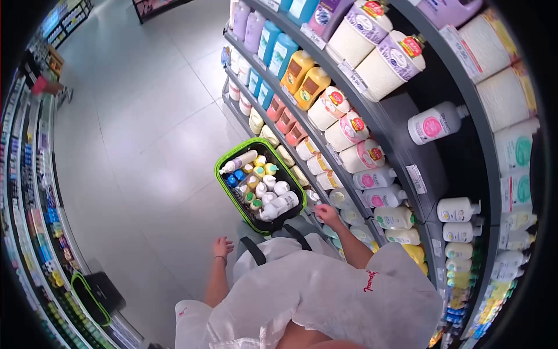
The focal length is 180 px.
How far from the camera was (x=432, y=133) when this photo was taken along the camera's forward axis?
1.155 feet

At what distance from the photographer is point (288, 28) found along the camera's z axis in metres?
0.433

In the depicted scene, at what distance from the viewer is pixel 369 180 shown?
0.632 metres

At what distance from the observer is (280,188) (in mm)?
1048

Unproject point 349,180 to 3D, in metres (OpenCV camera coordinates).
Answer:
(0.335, 0.030, 0.716)

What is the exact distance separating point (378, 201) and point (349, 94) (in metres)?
0.449

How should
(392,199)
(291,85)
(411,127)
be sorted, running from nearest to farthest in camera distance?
(411,127)
(392,199)
(291,85)

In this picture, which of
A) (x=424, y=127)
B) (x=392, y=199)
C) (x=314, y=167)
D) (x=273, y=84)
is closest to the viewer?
(x=424, y=127)

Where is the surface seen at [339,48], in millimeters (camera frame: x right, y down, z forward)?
(183, -332, 367)

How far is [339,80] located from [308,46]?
0.479ft

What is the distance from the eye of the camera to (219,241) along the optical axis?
64.3 cm

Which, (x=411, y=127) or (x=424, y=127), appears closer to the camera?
(x=424, y=127)

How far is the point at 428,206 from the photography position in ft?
1.309

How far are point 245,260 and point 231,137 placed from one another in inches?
52.18

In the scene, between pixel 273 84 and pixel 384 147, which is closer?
pixel 384 147

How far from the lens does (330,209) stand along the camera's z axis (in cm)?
65.1

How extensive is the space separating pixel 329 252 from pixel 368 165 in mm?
339

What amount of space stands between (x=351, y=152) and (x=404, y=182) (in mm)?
280

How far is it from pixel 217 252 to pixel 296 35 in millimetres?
794

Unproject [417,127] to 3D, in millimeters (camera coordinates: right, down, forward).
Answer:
(448, -140, 396)

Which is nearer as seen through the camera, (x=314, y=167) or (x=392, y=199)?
(x=392, y=199)

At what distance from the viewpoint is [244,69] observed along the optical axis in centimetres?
89.3

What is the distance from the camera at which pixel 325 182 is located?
98.2 cm
